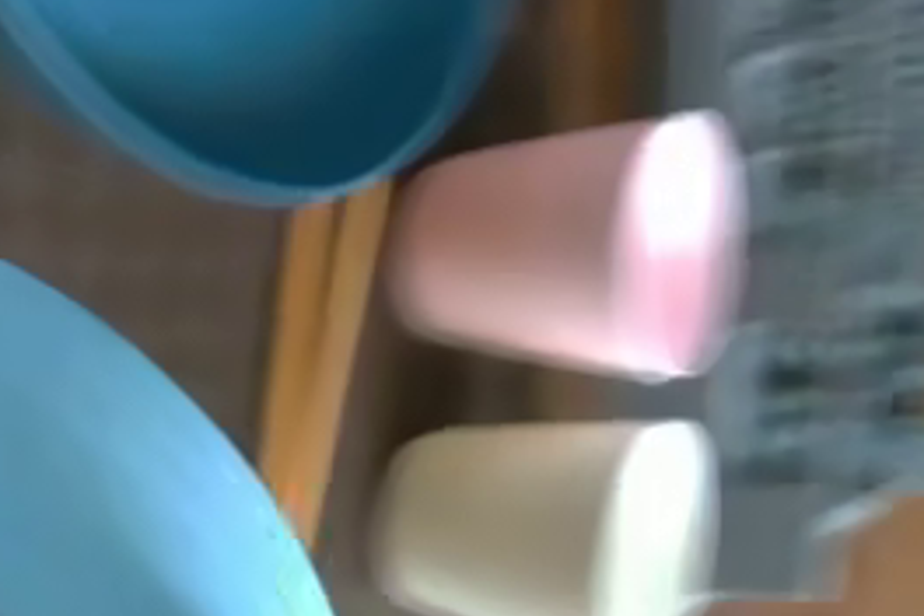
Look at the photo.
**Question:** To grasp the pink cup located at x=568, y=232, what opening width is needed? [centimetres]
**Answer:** 6.6 centimetres

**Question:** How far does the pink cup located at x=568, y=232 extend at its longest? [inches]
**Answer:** 4.3 inches

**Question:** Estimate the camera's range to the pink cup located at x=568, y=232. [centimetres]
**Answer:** 31.0 centimetres

